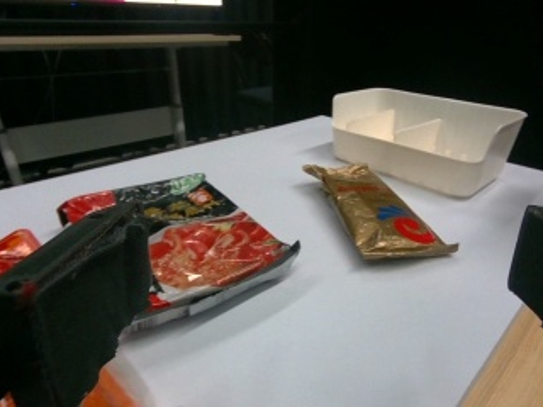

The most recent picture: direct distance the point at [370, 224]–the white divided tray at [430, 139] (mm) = 273
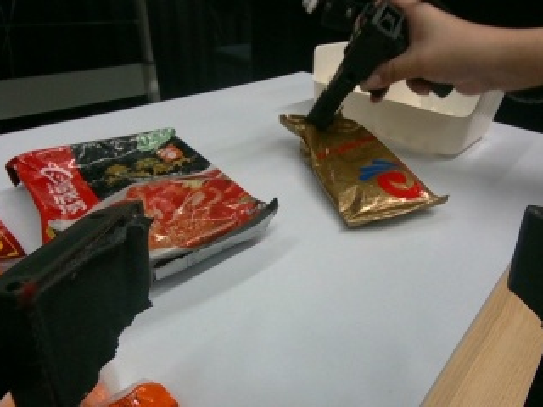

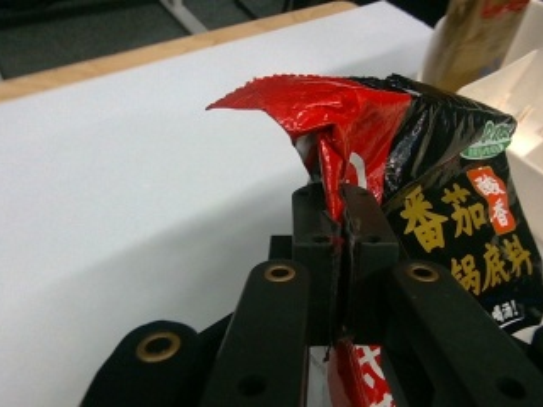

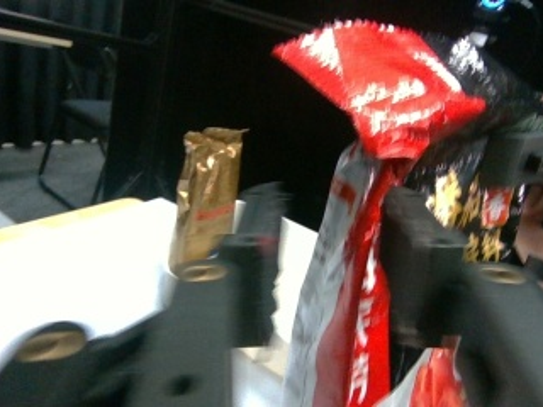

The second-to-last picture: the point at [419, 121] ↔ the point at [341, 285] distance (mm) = 60
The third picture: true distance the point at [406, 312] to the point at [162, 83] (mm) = 303
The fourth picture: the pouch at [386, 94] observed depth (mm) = 98
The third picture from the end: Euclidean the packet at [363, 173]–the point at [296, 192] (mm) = 65
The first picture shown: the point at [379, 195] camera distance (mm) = 382
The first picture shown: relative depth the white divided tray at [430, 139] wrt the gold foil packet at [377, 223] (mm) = 200
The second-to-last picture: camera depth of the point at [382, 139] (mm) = 106
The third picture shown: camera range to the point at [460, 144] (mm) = 132
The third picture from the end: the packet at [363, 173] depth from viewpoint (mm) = 327
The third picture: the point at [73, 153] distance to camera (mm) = 260
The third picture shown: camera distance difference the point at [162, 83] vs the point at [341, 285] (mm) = 233
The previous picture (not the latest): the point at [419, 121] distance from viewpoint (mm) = 112
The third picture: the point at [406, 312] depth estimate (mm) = 65
